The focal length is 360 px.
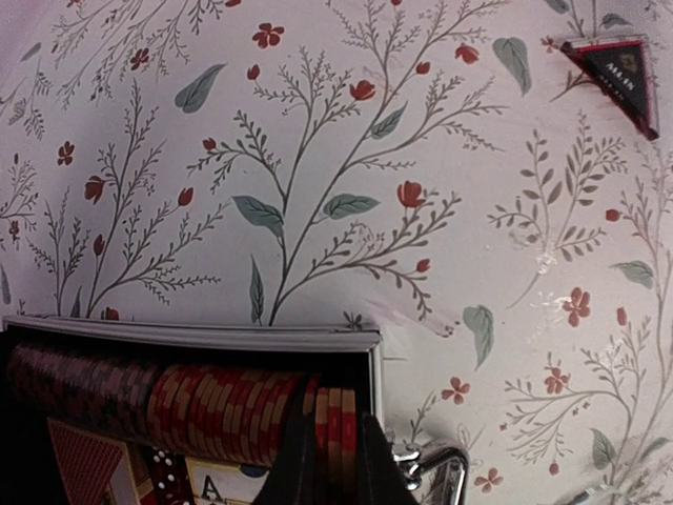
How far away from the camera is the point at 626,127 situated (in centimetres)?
13.7

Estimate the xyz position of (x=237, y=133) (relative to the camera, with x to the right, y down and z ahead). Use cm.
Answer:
(-4.6, -5.4, 16.0)

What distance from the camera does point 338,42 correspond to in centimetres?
15.6

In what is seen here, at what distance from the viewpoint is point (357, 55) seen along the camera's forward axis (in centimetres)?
15.5

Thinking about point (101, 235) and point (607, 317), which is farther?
point (101, 235)

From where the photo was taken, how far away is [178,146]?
164 millimetres

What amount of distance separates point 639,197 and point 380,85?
0.14 m

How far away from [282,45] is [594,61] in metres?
0.16

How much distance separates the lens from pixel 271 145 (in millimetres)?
158

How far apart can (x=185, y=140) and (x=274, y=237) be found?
0.227 ft

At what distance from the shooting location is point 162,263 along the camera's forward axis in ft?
0.53

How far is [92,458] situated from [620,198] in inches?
11.74

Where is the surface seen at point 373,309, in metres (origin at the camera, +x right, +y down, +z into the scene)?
(0.017, 0.026, 0.149)

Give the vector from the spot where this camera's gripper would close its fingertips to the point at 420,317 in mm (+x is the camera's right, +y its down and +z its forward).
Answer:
(36, -23, 53)

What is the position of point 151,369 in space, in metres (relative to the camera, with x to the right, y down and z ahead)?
(-0.072, 0.048, 0.124)

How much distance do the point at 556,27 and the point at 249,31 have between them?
16.6 cm

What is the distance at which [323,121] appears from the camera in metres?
0.15

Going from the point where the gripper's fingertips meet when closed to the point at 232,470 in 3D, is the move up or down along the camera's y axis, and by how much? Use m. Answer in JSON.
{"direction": "down", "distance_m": 0.042}

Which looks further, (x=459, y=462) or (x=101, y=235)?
(x=101, y=235)

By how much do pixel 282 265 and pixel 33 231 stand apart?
174 millimetres

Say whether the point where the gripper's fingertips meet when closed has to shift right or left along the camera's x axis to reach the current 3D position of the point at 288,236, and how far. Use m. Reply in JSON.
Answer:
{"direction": "left", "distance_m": 0.020}

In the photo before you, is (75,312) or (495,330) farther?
(75,312)

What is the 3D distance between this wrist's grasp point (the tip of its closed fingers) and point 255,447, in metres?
0.04

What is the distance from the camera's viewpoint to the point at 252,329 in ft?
0.49

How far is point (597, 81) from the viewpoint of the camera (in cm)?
13.9
